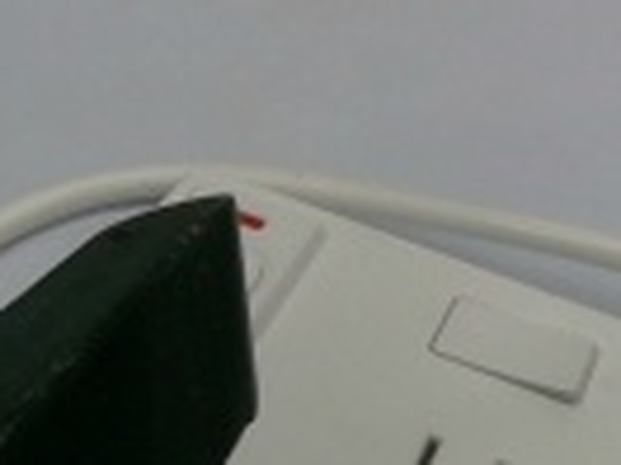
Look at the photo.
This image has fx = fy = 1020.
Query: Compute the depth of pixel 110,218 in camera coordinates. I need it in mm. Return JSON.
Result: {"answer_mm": 250}
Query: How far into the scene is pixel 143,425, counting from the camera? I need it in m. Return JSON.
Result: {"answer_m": 0.084}
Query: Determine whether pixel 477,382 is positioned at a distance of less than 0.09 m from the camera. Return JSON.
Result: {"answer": false}
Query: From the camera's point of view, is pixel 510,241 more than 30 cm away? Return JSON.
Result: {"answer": false}
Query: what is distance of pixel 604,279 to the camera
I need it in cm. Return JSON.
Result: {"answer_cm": 23.3}
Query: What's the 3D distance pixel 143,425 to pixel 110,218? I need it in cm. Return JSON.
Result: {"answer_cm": 16.9}
